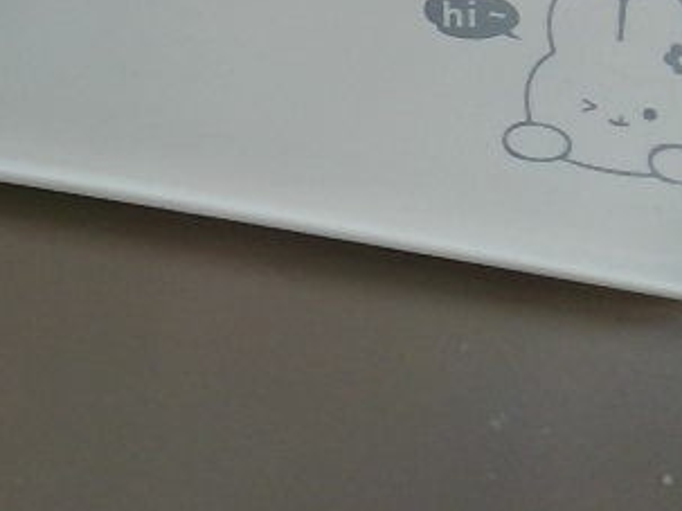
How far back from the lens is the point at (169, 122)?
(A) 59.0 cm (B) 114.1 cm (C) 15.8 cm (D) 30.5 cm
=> D
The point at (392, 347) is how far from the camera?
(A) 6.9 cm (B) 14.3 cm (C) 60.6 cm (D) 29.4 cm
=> D
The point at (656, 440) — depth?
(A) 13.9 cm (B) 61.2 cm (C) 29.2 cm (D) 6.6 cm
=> C
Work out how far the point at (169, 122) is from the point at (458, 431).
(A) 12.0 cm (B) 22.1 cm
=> A
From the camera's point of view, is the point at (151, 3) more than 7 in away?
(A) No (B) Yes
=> B
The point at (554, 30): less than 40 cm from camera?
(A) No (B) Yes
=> B
